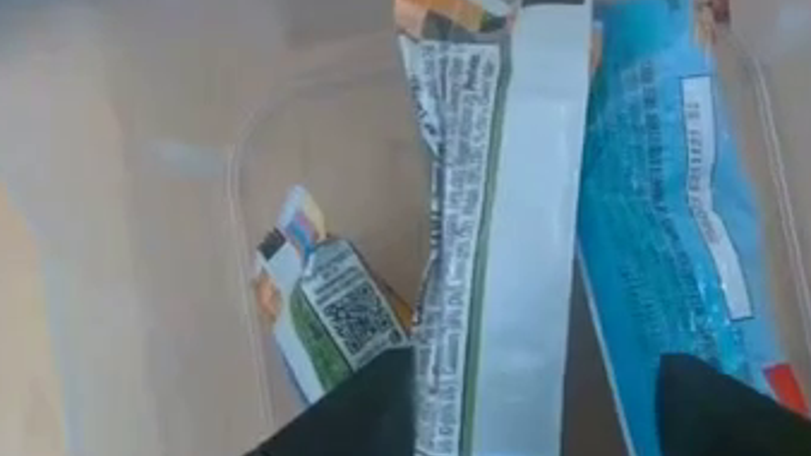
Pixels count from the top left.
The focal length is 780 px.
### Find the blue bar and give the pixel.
(x=673, y=198)

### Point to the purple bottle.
No purple bottle visible

